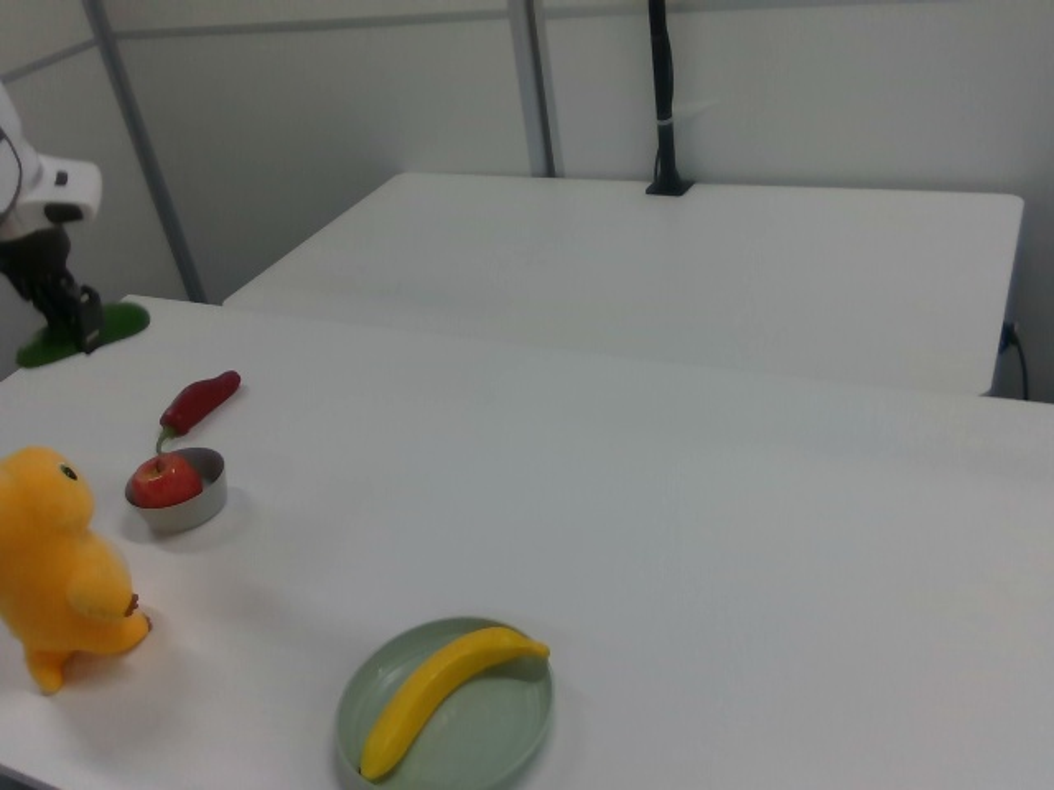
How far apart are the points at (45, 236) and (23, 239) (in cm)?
1.9
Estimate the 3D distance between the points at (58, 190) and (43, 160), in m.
0.045
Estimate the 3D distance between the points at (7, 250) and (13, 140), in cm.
11.7
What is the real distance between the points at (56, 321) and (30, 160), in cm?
23.2
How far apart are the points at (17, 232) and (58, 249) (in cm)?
5.4
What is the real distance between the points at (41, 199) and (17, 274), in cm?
9.7
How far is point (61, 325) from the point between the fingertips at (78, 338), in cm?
2.4
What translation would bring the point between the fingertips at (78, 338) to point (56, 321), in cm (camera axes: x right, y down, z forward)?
-2.1, -1.8, -0.6
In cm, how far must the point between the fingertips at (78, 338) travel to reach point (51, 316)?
3.5
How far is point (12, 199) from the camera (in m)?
0.861
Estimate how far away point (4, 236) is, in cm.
94.1
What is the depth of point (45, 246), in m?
0.977
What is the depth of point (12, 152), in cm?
86.7
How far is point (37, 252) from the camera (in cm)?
97.5
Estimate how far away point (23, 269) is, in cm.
98.1
